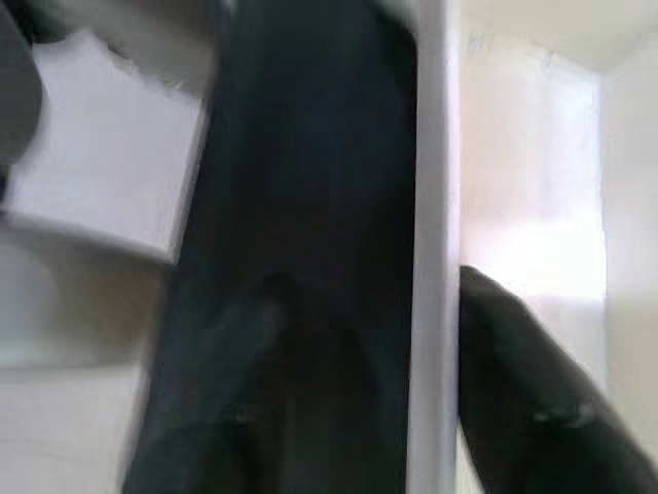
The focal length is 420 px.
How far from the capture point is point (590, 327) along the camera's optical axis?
170 mm

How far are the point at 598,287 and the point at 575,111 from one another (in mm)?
77

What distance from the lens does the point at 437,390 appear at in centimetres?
7.5

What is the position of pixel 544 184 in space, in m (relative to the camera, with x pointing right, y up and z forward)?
(0.087, 0.024, 0.169)

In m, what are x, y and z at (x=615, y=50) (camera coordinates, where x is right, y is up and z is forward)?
(0.127, 0.087, 0.186)

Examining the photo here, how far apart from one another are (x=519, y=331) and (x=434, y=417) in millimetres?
22

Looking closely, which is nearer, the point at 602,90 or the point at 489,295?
the point at 489,295

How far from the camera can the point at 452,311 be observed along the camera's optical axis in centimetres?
7.5

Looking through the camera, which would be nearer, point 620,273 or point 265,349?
point 265,349

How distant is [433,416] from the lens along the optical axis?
75 millimetres

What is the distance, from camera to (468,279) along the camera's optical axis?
78 millimetres

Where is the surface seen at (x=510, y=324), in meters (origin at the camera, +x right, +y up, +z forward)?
(0.029, -0.013, 0.068)

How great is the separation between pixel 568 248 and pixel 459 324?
124mm

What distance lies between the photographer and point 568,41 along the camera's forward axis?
188 millimetres

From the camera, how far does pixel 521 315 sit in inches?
2.74

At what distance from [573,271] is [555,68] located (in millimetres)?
94

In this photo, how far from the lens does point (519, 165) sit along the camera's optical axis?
0.17m

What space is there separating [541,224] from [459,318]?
0.379 ft

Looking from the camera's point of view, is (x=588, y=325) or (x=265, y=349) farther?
(x=588, y=325)

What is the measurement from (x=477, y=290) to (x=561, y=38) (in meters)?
0.17

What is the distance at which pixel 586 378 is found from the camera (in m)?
0.06
